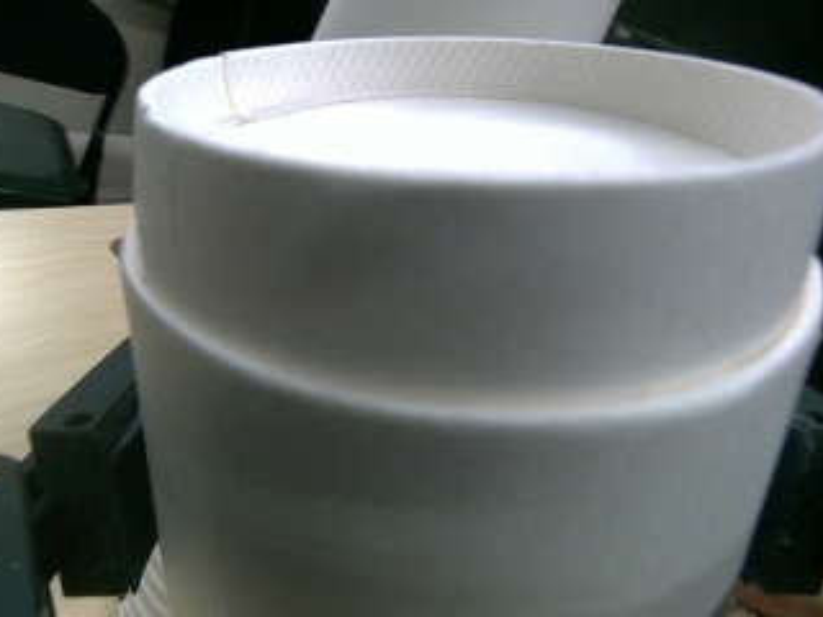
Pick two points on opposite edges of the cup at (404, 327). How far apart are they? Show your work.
Physical span ≈ 7.0 cm
Endpoints: (132, 327), (821, 327)
Span in the image = 821 − 132 = 689 px
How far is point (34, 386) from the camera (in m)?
0.356
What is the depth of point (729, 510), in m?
0.057
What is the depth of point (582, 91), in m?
0.104
